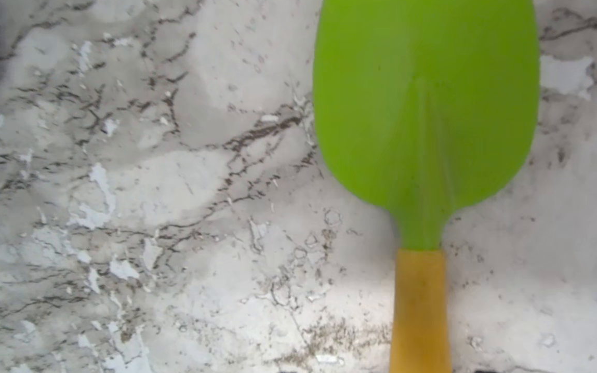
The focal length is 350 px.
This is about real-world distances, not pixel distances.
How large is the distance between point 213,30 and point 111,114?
5.2cm

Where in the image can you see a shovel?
(424, 67)

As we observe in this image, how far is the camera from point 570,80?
99 mm

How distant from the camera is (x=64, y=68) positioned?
6.23 inches

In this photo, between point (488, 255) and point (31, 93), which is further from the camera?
point (31, 93)

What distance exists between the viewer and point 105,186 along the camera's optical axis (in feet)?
0.53

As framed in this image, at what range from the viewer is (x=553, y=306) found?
0.357 feet

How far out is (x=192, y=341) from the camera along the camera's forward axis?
15.9 cm

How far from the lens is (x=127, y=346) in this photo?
0.17 m

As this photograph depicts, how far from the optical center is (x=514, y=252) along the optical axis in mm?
111

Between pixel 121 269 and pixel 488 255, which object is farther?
pixel 121 269

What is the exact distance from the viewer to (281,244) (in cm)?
13.9

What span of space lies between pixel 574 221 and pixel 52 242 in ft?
0.68

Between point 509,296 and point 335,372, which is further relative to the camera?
point 335,372

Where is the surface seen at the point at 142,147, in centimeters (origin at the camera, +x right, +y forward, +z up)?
(-5.8, 15.3, 1.4)

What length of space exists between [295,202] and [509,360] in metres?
0.10

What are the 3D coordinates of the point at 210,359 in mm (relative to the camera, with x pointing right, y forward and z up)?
(-35, 157, -68)

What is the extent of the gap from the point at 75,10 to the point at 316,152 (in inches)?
4.04
